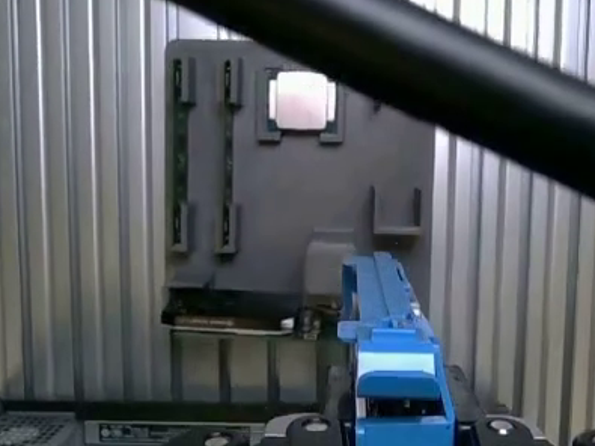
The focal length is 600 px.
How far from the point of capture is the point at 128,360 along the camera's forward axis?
493 mm

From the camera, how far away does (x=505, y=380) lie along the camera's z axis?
473mm

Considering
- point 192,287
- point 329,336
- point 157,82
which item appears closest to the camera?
point 329,336

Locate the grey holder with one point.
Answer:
(295, 169)

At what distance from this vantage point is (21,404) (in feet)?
1.624

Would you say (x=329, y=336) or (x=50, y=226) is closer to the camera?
(x=329, y=336)

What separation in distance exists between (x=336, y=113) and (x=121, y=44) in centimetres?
17.7

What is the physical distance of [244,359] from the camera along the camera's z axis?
485 millimetres

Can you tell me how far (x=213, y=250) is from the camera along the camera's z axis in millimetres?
466

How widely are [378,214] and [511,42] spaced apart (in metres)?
0.173

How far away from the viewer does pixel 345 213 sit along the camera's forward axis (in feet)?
1.509

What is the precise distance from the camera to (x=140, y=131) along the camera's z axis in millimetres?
473

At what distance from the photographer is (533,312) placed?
0.466 metres

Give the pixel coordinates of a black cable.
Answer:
(470,80)

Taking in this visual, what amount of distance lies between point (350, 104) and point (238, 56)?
0.300 feet

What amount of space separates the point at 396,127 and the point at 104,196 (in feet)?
0.770

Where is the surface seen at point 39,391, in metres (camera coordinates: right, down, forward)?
(-0.208, 0.136, 0.498)

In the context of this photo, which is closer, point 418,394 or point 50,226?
point 418,394

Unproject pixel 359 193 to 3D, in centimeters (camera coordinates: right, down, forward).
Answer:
(4.8, -2.3, 45.8)
